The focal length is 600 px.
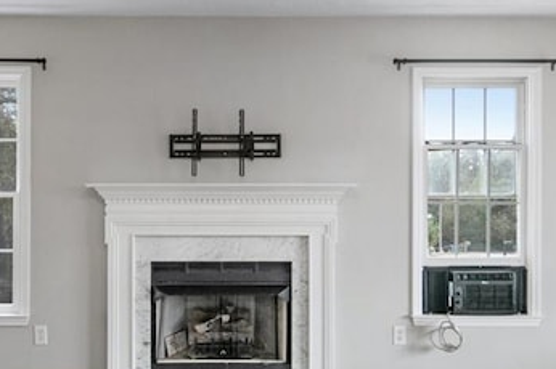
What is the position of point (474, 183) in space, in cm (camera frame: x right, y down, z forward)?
(133, 0, 431)

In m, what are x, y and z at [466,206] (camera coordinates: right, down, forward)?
(1.28, 0.15, 4.31)

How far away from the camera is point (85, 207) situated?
12.9 ft

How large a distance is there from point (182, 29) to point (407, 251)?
2125 millimetres

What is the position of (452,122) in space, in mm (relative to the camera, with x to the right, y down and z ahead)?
(1183, -419, 4324)

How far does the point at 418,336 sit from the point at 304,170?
1355mm

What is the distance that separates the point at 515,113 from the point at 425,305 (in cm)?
146

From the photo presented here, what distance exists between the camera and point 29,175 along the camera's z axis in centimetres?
390

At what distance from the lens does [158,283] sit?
3.98m

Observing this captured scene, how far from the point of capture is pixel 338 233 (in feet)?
13.5

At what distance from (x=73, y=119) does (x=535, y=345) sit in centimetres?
346

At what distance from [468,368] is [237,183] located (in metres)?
1.99

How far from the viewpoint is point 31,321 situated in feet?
12.7

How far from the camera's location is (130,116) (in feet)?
13.1

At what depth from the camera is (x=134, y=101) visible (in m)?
4.01

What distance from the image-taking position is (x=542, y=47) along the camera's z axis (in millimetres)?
4317

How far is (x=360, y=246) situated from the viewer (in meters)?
4.14

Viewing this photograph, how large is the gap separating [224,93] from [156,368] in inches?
74.5
